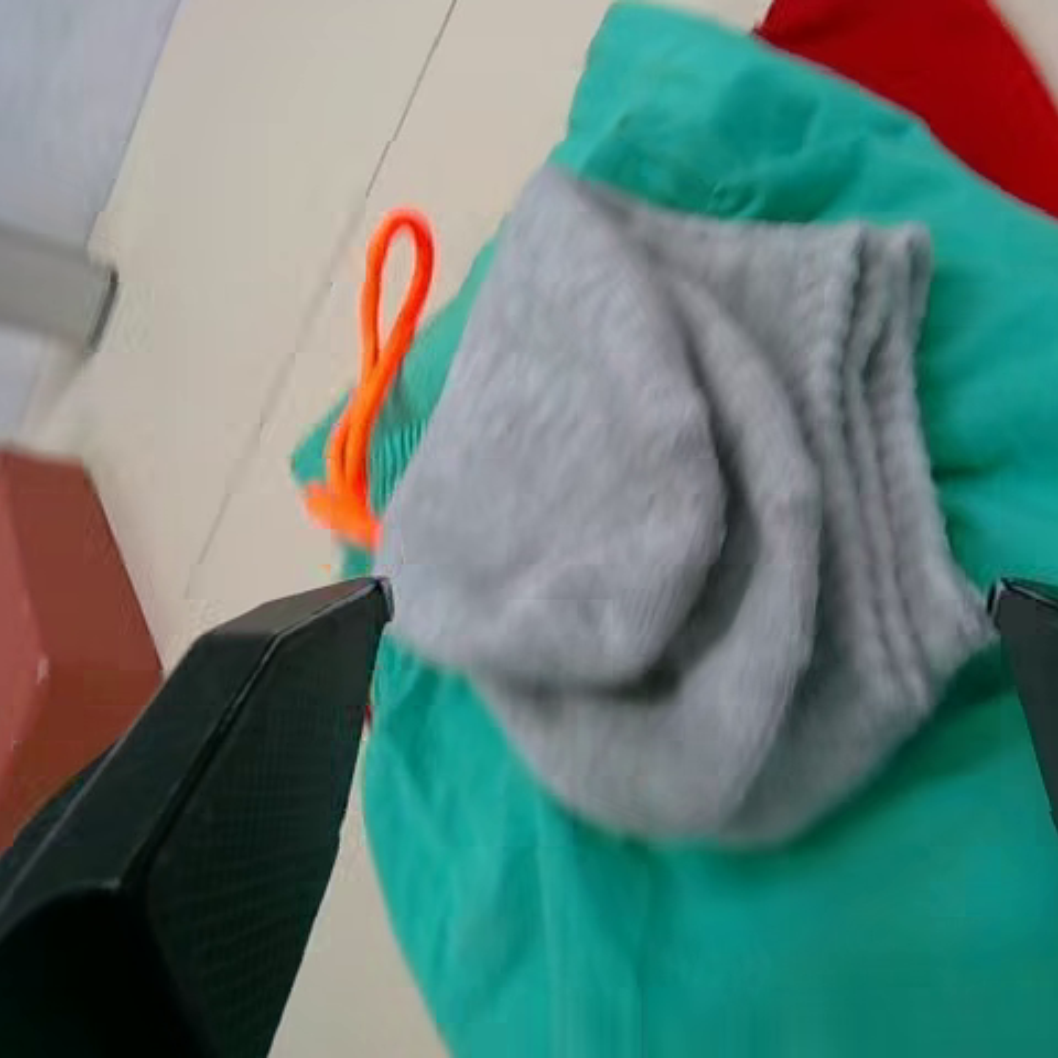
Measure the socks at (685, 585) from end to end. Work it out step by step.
Real size ≈ 9.5 cm
Opposite edges: (641, 839), (750, 222)
Apparent size = √((750 - 641)² + (839 - 222)²) = 627 px
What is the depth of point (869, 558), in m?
0.115
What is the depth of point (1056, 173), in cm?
15.6
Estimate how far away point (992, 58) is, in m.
0.172
